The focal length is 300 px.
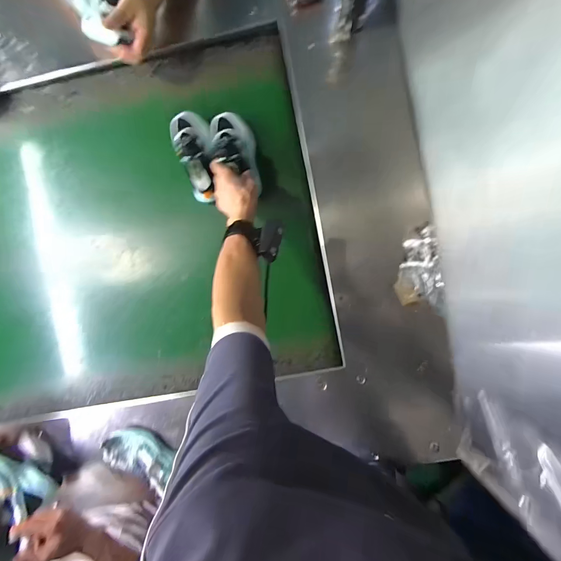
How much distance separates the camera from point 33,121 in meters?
0.748

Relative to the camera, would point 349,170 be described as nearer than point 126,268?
Yes

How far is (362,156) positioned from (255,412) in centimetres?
56.8

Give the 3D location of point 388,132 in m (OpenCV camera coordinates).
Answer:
(0.220, -0.302, 0.618)

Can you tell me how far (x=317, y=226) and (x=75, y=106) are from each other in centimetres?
66.2

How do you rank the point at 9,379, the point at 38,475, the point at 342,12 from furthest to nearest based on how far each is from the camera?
the point at 9,379, the point at 38,475, the point at 342,12

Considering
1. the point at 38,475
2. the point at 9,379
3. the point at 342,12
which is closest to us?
the point at 342,12

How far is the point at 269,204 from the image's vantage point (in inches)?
26.61

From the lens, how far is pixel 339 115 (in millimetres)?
638

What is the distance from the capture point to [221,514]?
18.2 cm

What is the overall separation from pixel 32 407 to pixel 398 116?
1091mm

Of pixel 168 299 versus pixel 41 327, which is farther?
pixel 41 327

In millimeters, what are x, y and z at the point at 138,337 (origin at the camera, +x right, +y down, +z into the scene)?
(-356, 142, 761)

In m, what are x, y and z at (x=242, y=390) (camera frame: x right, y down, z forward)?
(-0.035, 0.103, 0.283)

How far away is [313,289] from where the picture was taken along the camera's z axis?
0.682 m

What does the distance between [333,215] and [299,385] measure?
46.4 centimetres

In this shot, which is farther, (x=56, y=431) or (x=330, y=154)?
(x=56, y=431)

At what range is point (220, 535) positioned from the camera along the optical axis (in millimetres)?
173

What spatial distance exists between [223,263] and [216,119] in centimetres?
41.6

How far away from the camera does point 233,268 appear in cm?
43.8

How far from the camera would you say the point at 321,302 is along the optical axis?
0.681 meters

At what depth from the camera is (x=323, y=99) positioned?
2.103 feet

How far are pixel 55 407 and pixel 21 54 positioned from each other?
88.4 centimetres
